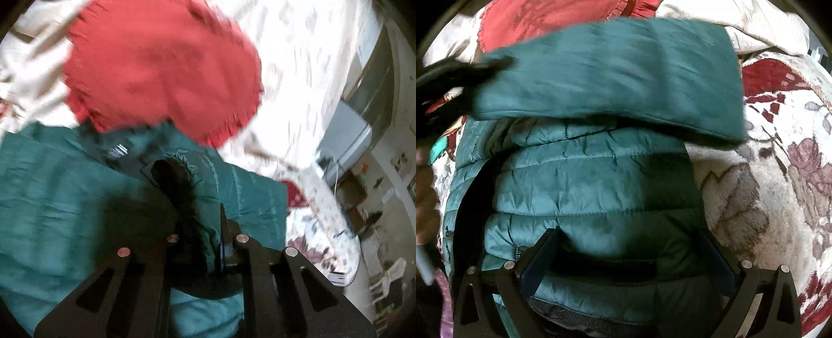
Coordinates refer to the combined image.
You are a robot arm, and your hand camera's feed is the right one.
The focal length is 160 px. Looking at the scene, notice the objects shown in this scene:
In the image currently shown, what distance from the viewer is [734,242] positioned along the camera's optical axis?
10.0 cm

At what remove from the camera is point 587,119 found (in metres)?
0.14

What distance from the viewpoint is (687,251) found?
9.1 centimetres

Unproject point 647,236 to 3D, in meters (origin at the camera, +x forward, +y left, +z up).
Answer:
(0.094, -0.013, -0.032)

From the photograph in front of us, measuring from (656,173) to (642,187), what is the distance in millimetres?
15

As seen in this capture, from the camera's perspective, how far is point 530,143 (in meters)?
0.15

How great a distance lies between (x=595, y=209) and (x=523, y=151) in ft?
0.38

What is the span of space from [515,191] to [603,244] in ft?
0.32

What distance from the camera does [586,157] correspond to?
0.416 ft

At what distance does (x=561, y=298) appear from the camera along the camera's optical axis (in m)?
0.08

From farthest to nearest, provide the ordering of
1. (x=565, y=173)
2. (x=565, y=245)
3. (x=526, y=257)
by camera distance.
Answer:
1. (x=565, y=173)
2. (x=565, y=245)
3. (x=526, y=257)

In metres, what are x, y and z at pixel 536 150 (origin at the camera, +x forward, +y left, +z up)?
(0.146, 0.092, 0.035)

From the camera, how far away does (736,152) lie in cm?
13.7

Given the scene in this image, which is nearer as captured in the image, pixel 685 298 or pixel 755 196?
pixel 685 298

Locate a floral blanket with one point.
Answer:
(780, 182)

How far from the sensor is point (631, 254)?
0.09 m

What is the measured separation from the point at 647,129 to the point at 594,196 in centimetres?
7.3

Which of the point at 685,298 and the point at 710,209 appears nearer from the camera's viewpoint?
the point at 685,298
